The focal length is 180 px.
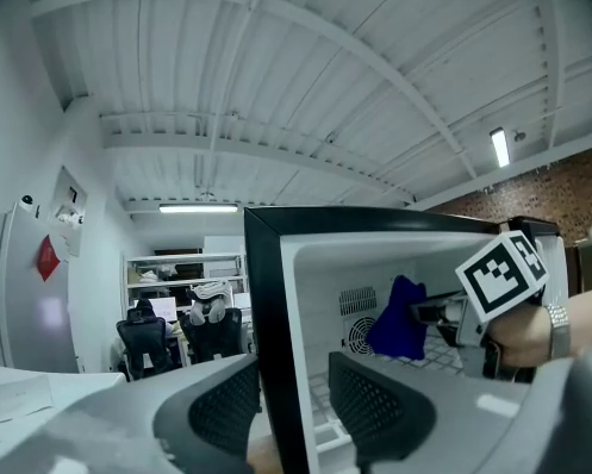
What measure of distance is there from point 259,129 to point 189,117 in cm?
75.7

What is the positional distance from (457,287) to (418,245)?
238 mm

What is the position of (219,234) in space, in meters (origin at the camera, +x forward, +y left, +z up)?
(3.726, 1.645, 0.090)

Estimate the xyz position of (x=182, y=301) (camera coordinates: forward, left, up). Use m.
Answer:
(2.790, 2.066, -1.133)

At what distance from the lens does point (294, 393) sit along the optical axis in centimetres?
8.8

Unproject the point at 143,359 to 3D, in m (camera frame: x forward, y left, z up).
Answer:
(1.254, 1.603, -1.217)

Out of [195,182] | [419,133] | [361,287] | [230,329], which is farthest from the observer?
[195,182]

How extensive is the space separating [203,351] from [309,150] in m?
2.63

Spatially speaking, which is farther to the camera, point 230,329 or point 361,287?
point 230,329

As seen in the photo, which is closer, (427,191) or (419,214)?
(419,214)

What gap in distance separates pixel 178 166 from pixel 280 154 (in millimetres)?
1438

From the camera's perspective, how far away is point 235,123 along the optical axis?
179.5 centimetres

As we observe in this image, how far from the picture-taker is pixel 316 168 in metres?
2.56

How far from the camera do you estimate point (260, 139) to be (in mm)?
2097

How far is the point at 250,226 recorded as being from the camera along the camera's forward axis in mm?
113

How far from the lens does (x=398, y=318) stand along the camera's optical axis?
9.12 inches

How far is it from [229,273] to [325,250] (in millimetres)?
3521

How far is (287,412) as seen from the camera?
0.273 ft

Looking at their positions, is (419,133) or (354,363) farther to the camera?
(419,133)

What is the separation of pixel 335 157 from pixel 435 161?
5.846ft

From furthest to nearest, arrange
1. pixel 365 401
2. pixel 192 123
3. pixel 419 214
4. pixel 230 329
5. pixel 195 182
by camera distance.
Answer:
pixel 195 182 → pixel 192 123 → pixel 230 329 → pixel 419 214 → pixel 365 401

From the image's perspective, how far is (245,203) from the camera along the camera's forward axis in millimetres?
3545

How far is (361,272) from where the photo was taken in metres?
0.36
